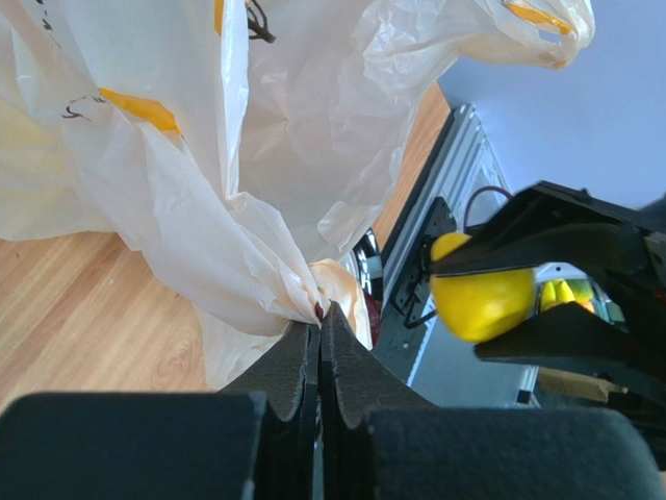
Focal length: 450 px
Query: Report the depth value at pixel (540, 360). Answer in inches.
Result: approximately 10.6 in
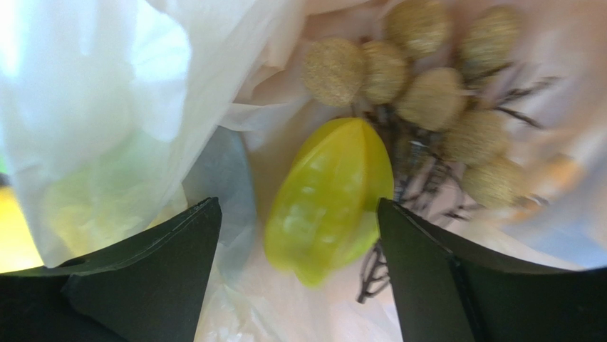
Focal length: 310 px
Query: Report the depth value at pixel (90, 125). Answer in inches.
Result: approximately 5.3 in
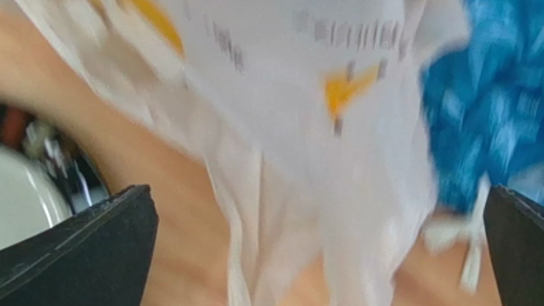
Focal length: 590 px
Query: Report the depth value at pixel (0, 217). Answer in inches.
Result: approximately 17.3 in
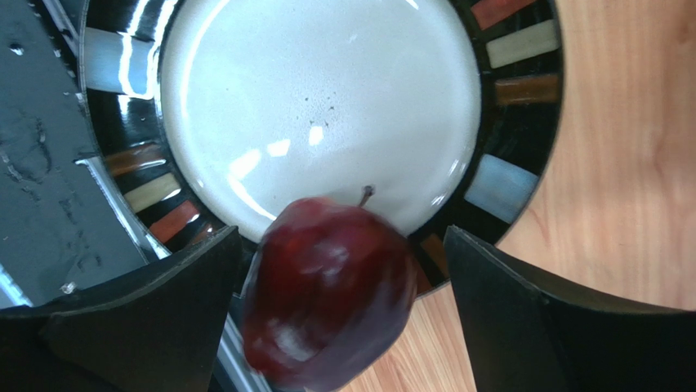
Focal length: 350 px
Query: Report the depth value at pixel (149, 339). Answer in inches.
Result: approximately 3.2 in
